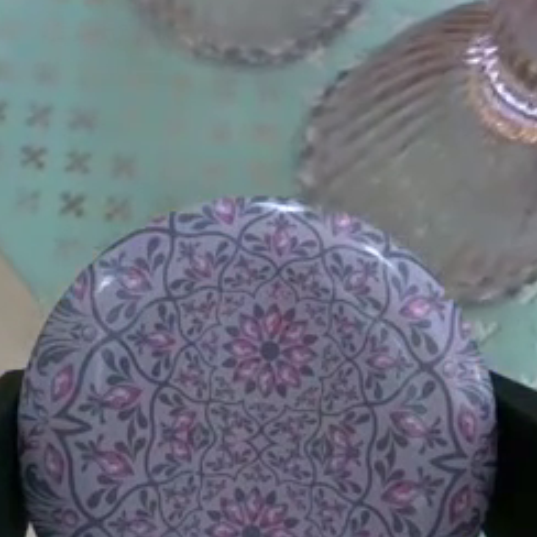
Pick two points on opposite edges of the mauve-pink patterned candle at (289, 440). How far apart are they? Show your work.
Physical size ≈ 5.8 cm
Edge pixels: (20, 440), (496, 440)
Apparent size = 496 - 20 = 476 px
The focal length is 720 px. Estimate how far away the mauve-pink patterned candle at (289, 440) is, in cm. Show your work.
Depth = focal length · physical size / apparent size = 720 · 5.8 / 476 = 8.8 cm
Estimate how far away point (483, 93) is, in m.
0.140
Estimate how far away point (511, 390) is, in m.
0.097
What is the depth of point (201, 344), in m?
0.086
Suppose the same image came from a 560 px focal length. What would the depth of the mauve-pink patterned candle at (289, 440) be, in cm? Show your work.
Depth = focal length · physical size / apparent size = 560 · 5.8 / 476 = 6.8 cm
